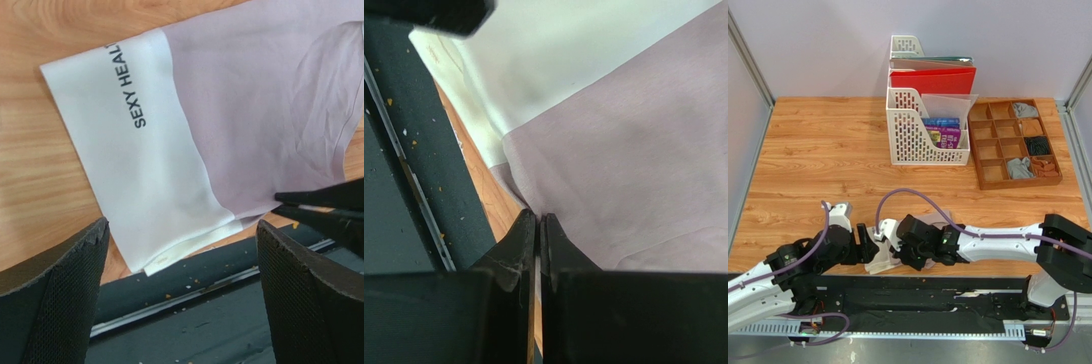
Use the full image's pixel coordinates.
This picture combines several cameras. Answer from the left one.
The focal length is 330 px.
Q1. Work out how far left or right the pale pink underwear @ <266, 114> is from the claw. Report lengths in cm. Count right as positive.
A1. 6.4

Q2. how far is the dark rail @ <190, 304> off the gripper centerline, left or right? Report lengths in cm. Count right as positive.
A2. 0.6

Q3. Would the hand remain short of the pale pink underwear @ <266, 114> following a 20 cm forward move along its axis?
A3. Nope

